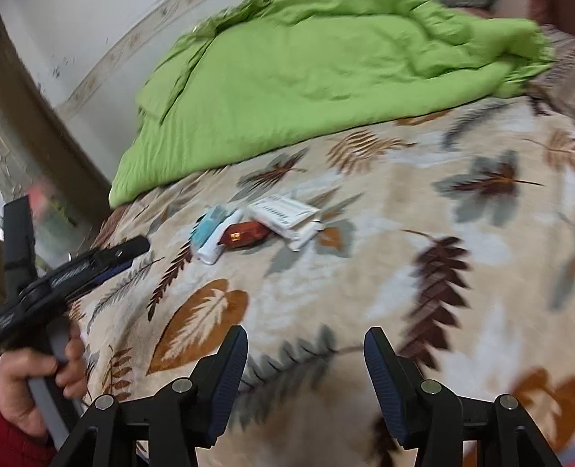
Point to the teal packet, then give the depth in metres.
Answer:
(211, 230), 0.399 metres

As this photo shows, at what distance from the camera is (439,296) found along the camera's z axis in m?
0.21

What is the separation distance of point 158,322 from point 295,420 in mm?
249

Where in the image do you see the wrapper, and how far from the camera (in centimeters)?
(244, 233), 37.0 centimeters

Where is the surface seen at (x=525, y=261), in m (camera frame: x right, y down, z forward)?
(0.223, 0.020, 0.187)

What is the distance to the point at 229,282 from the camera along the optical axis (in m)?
0.35

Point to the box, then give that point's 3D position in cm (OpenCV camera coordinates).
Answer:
[285,215], at (-0.3, -2.4, 35.9)

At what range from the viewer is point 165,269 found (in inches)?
17.12

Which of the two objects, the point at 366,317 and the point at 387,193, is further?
the point at 387,193

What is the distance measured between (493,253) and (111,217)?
0.98 m

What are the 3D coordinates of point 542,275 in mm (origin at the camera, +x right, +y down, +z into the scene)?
(230, 31, 168)

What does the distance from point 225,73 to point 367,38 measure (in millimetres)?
355

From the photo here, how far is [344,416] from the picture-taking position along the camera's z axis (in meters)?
0.18

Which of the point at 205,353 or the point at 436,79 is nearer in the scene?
the point at 205,353

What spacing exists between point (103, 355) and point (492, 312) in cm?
53.1

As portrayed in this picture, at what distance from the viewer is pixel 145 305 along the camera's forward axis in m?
0.39

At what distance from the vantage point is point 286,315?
0.27 m

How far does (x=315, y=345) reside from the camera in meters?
0.23

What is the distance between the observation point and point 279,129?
562 millimetres

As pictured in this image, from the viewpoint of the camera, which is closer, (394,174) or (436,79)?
(394,174)
